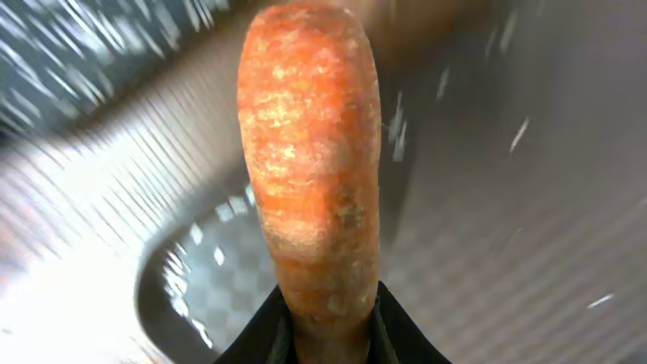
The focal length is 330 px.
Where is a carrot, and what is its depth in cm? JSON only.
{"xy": [307, 182], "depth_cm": 6.3}
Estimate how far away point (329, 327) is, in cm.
7.1
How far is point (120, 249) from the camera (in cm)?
16.7
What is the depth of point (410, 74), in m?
0.17
